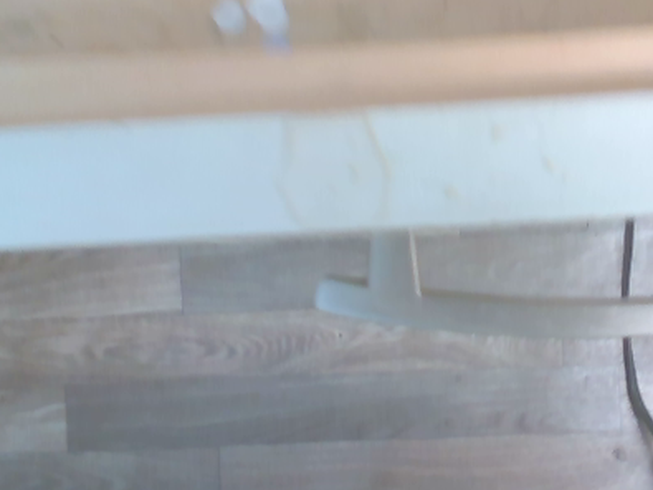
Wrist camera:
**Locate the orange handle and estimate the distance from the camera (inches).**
Not visible

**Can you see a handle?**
Yes

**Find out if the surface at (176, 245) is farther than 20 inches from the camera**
Yes

